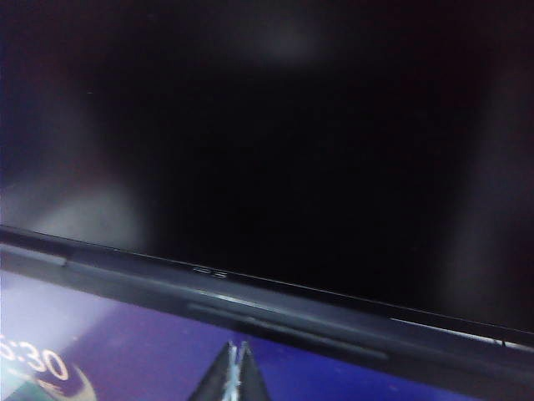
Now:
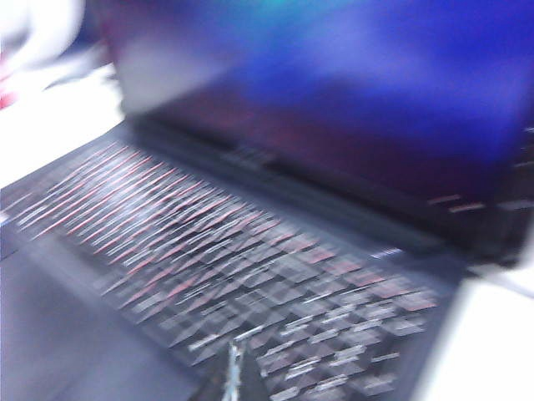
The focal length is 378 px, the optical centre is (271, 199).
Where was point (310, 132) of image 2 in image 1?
out of view
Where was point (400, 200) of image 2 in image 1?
out of view
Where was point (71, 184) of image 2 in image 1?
out of view
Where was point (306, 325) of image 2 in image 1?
out of view
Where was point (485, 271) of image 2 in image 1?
out of view
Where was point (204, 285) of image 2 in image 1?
out of view
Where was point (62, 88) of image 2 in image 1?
out of view
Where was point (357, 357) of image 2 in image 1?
out of view
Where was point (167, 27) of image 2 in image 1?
out of view
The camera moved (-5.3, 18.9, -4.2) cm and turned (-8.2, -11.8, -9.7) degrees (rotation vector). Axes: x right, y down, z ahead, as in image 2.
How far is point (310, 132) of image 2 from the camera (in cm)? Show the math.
In image 1: out of view, so can't triangulate
Estimated depth ≈ 25.1 cm
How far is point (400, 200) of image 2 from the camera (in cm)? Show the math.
In image 1: out of view, so can't triangulate
Estimated depth ≈ 23.7 cm
